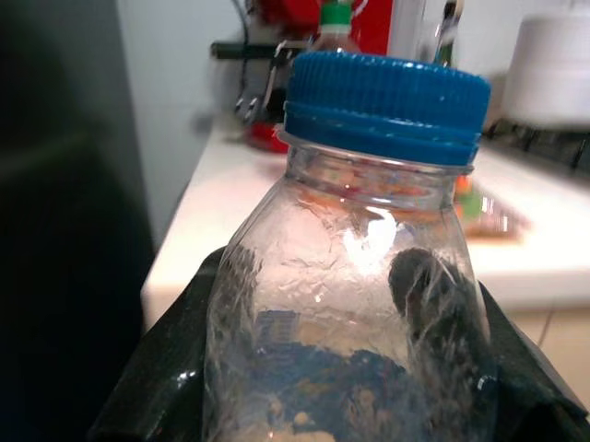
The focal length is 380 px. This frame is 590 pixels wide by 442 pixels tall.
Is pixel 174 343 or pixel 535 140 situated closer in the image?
pixel 174 343

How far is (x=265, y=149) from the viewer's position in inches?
23.63

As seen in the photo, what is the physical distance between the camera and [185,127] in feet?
2.626

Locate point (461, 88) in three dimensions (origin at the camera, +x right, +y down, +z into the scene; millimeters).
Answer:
(25, -20, 57)

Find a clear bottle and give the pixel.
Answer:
(355,304)

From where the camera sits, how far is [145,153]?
807 mm

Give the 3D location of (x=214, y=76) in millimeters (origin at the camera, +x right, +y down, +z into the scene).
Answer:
(-172, -295, 771)

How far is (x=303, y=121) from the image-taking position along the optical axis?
6.5 cm

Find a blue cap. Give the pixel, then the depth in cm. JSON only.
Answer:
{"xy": [384, 102], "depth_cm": 5.9}

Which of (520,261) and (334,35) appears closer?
(520,261)

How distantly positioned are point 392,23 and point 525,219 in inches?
12.72

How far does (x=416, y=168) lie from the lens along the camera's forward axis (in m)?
0.063

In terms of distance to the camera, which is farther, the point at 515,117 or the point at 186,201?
the point at 515,117

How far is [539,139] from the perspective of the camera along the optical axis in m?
0.593

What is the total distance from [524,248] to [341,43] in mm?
243

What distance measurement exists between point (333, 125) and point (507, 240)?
1.016ft

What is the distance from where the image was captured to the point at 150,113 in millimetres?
786

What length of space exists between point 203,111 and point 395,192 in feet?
2.599

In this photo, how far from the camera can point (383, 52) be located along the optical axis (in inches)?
20.71
